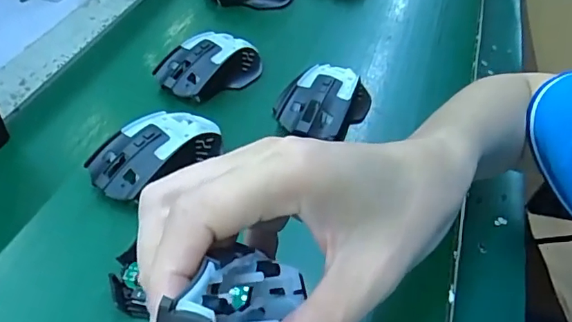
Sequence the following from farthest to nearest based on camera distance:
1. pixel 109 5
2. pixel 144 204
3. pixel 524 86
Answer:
pixel 109 5
pixel 524 86
pixel 144 204

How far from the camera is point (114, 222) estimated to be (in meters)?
0.38

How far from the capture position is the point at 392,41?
23.39 inches

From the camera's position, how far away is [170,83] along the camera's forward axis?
476mm

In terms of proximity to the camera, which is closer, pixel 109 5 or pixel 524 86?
pixel 524 86

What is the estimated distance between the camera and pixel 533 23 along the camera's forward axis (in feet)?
2.64

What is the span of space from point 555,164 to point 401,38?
0.32 m

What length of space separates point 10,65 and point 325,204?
0.46 meters

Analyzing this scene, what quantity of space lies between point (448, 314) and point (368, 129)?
197mm

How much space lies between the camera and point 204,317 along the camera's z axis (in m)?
0.14

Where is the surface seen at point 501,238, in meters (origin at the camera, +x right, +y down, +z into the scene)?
(0.172, 0.062, 0.407)

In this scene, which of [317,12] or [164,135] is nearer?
[164,135]

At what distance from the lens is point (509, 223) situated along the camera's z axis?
1.373ft

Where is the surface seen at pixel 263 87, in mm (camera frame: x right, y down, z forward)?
(-23, -75, 516)

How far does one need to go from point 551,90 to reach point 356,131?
185 millimetres

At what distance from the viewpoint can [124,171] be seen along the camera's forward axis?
389 mm

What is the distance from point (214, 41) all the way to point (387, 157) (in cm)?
35.7

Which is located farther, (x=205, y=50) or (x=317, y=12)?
(x=317, y=12)

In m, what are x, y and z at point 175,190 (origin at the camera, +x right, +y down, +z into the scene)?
(-0.038, 0.010, 0.174)

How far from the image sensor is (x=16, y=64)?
0.51m

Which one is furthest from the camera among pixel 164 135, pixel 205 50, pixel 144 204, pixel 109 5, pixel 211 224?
pixel 109 5

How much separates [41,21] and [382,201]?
52.7cm

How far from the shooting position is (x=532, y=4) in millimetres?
787
